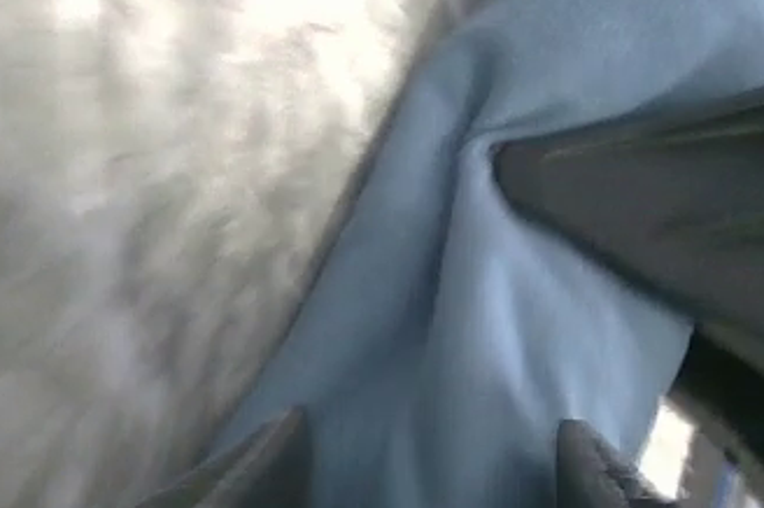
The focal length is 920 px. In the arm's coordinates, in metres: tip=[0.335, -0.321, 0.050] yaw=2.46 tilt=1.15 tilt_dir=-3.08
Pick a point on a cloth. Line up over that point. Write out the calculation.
Cloth: pixel (457, 332)
Where the gripper would land: (358, 419)
Gap right in the image ≈ 0.011 m
Gap up in the image ≈ 0.014 m
Image right, in the arm's axes = (cos(yaw), sin(yaw)) = (cos(2.46), sin(2.46)) = (-0.777, 0.630)
Image up, in the arm's axes = (-sin(yaw), cos(yaw)) = (-0.630, -0.777)
Move = gap right × image right + gap up × image up = 0.011 × (-0.777, 0.630) + 0.014 × (-0.630, -0.777) = (-0.017, -0.004) m
Goal = tip + move = (0.335, -0.321) + (-0.017, -0.004) = (0.318, -0.325) m
Distance to move = √((-0.017)² + (-0.004)²) = 0.017 m
Lined up before moving (within 0.02 m)? 0.017 < 0.02, so yes
